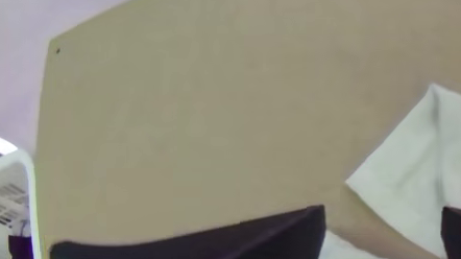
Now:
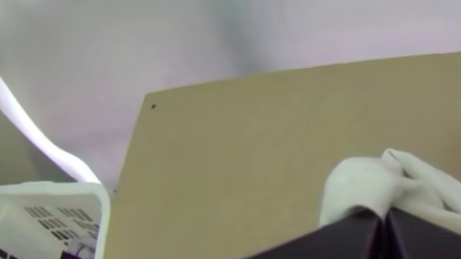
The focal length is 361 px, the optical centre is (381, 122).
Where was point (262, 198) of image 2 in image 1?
[176, 118]
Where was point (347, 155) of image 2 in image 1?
[259, 53]
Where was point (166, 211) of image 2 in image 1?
[85, 157]
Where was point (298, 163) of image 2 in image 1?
[208, 72]
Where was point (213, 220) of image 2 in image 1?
[131, 154]
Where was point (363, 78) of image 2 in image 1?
out of view
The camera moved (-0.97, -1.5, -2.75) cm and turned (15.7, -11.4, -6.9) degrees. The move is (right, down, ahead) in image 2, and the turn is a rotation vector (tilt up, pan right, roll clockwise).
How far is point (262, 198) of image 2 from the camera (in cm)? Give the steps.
Same point in image 1: (176, 118)
Lens distortion: too large to triangulate
Depth ≈ 32.9 cm
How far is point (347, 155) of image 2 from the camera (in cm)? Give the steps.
Same point in image 1: (259, 53)
Lens distortion: too large to triangulate
Depth ≈ 35.2 cm
